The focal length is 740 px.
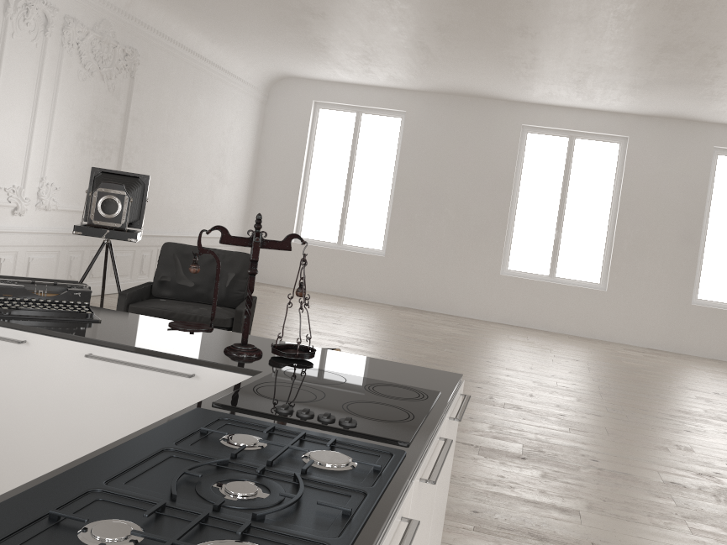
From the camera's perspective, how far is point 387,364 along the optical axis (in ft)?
9.08

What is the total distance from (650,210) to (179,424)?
1181 cm

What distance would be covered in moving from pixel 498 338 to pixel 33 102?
6749 millimetres

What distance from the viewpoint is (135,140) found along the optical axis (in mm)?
9562

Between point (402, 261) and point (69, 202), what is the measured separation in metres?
6.21

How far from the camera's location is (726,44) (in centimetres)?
767

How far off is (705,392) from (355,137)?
7.39 meters

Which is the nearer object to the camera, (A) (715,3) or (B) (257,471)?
(B) (257,471)

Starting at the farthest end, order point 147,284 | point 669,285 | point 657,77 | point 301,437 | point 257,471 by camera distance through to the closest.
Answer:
point 669,285 → point 657,77 → point 147,284 → point 301,437 → point 257,471

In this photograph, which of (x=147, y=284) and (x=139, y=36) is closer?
(x=147, y=284)

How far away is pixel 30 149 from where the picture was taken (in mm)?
7629

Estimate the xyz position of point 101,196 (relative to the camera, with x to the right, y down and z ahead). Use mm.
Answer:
(-2193, -636, 6241)

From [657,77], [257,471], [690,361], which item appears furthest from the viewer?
[690,361]

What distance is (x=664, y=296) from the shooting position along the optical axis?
481 inches

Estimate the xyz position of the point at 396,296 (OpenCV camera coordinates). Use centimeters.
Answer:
(58, 41, 1321)

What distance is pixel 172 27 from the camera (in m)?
9.81

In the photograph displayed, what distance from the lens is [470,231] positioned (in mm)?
12870

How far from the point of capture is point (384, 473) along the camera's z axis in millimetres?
1549

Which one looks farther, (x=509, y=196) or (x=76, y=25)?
(x=509, y=196)

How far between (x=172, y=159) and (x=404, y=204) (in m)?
4.30

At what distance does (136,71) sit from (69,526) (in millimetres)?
8929

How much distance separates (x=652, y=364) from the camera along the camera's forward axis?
33.9 feet

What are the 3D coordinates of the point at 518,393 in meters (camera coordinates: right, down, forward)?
(1.47, 1.13, 7.06)
